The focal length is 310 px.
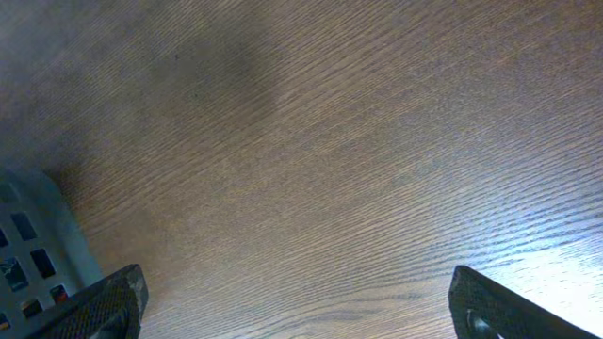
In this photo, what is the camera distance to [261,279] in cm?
27.2

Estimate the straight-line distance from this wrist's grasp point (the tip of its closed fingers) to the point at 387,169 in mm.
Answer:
161

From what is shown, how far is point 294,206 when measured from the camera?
0.26 m

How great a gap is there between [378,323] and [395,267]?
0.05 meters

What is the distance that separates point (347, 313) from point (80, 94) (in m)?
0.32

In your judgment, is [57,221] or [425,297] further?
[57,221]

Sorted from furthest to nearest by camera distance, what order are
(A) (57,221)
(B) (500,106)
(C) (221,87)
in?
1. (A) (57,221)
2. (C) (221,87)
3. (B) (500,106)

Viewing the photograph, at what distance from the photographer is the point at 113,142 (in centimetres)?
29.4

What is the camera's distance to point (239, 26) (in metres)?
0.25

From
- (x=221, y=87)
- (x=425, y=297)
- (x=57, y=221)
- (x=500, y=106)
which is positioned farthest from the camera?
(x=57, y=221)

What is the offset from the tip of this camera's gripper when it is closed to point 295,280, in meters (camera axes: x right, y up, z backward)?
(-0.003, -0.062, -0.169)

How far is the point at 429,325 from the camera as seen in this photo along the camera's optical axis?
0.789 ft

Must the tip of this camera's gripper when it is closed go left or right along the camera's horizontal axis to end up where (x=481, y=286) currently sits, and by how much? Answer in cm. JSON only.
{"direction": "right", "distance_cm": 4.8}

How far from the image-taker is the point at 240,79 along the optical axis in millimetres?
257

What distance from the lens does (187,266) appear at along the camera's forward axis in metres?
0.29

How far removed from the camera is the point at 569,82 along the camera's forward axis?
0.20m

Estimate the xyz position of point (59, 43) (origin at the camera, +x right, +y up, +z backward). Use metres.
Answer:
(-0.235, 0.122, -0.297)

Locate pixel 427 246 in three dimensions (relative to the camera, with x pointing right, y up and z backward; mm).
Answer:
(99, -60, -235)

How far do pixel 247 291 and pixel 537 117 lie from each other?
0.873 feet

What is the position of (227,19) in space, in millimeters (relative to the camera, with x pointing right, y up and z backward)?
(-60, 125, -254)

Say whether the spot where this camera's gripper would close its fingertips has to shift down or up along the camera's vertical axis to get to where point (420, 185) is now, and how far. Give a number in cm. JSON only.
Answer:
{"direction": "up", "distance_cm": 2.1}

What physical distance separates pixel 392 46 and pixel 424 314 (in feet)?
0.69

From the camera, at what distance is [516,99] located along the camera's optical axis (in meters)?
0.21

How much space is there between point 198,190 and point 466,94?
23.2 cm

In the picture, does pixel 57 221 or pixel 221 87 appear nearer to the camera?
pixel 221 87

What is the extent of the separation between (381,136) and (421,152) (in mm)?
32

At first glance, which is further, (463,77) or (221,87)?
(221,87)
